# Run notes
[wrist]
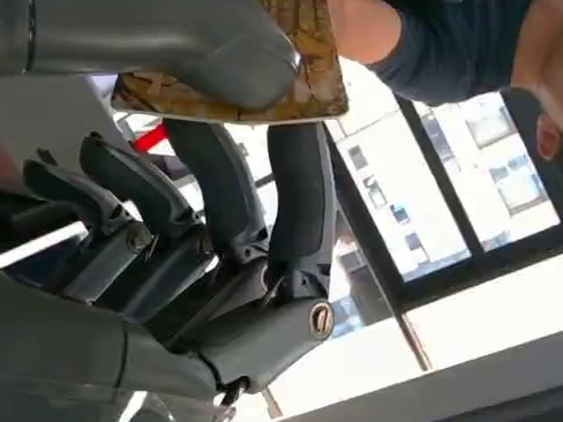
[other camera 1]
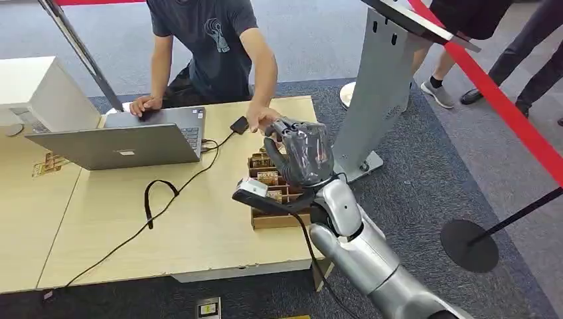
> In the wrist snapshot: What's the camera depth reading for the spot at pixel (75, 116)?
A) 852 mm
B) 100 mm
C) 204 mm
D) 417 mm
A
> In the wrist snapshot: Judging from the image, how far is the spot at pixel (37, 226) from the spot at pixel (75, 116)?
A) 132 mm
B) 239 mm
B
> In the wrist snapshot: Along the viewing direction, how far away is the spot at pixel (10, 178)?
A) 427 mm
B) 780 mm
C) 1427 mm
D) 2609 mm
B
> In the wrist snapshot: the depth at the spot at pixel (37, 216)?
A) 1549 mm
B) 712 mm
B
